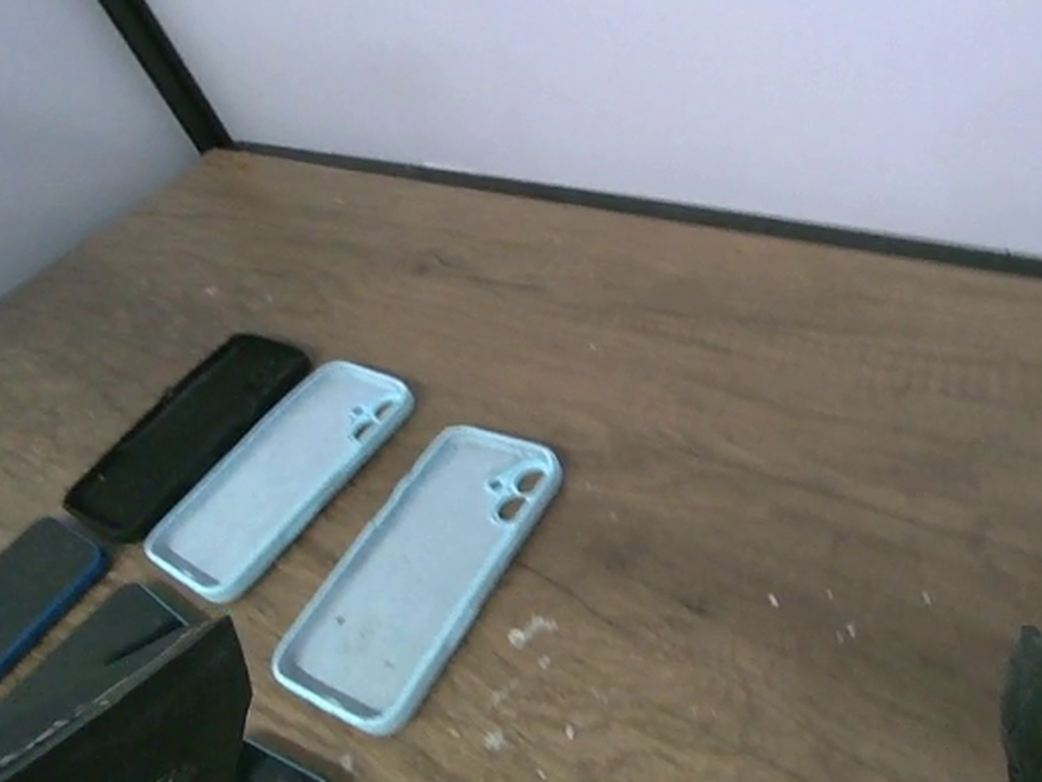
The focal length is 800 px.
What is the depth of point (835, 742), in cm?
28.6
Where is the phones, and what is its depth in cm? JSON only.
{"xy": [417, 577], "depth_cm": 37.3}
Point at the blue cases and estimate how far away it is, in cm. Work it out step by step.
Location: (283, 474)
Endpoints: (178, 580), (384, 373)
Size in the image = sqrt((384 - 178)^2 + (580 - 373)^2) = 292 px
True size: about 15.4 cm
Depth = focal length * true size / size in the image = 800 * 15.4 / 292 = 42.2 cm
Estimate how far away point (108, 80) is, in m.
0.751
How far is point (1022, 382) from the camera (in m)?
0.376
